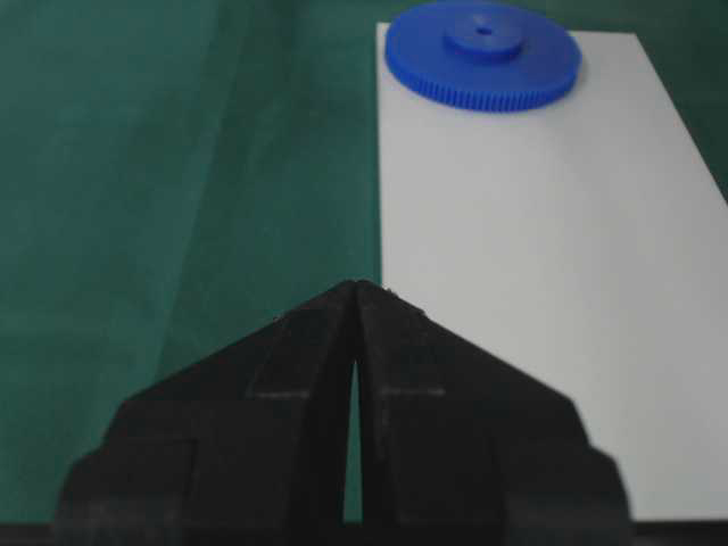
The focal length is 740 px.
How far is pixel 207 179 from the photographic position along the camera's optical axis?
36.1 centimetres

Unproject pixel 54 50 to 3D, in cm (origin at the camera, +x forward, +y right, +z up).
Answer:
(45.5, -18.7, 14.4)

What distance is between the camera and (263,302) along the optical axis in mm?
305

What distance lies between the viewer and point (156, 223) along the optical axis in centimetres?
33.9

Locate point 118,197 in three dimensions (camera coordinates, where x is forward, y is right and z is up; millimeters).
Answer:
(353, -114, 42)

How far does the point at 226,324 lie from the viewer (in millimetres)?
297

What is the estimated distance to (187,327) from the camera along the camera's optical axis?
0.971 ft

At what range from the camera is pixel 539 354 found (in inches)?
10.55

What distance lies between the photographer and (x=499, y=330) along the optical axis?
10.87 inches

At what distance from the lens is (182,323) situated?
29.7cm

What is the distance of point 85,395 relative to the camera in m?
0.275

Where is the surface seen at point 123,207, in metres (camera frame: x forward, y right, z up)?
(0.348, -0.110, 0.036)
